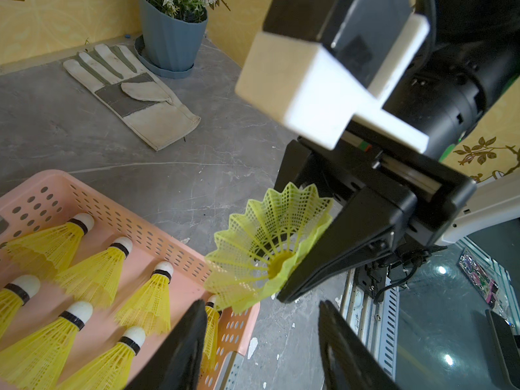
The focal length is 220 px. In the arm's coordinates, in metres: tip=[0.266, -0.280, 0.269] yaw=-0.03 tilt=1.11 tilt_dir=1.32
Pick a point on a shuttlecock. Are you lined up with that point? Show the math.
Shuttlecock: pixel (28, 364)
Where the gripper would land, going straight down: (179, 335)
Error right in the picture ≈ -0.135 m
Error up in the picture ≈ -0.024 m
Picture right, in the arm's axes = (cos(yaw), sin(yaw)) = (cos(-0.03), sin(-0.03)) = (1.000, -0.030)
Picture up, in the arm's axes = (-sin(yaw), cos(yaw)) = (0.030, 1.000)
Move = error right × picture right + error up × picture up = -0.135 × (1.000, -0.030) + (-0.024) × (0.030, 1.000) = (-0.136, -0.020) m
Target = tip + move = (0.266, -0.280) + (-0.136, -0.020) = (0.130, -0.300) m
Length of the move = √((-0.136)² + (-0.020)²) = 0.137 m
Lined up (within 0.02 m)? 0.137 ≥ 0.02, so no
